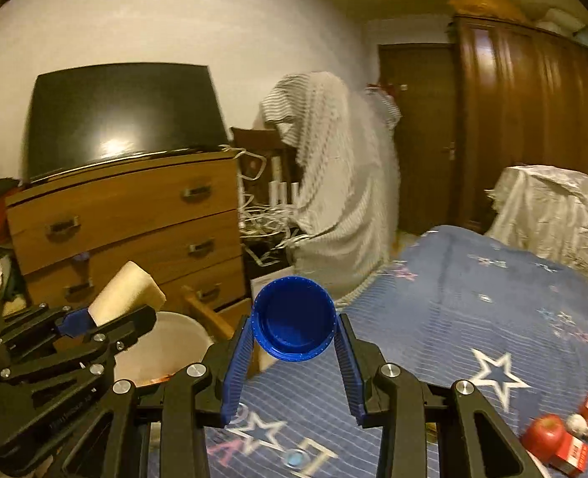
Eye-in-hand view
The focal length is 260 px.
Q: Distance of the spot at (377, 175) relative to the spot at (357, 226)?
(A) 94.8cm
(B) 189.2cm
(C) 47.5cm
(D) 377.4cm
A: C
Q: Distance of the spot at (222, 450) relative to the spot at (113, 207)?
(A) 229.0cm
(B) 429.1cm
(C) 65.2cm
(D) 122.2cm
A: C
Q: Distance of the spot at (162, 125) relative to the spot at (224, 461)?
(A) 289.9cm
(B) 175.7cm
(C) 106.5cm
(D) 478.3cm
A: C
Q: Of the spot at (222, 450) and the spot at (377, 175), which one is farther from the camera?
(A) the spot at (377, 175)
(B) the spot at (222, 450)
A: A
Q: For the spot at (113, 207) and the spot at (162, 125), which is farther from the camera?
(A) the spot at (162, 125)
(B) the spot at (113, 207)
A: A
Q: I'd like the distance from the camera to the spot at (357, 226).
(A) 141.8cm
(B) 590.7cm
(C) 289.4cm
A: A
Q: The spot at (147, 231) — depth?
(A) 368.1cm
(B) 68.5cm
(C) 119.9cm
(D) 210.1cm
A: B
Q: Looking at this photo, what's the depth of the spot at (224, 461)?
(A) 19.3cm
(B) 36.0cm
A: A
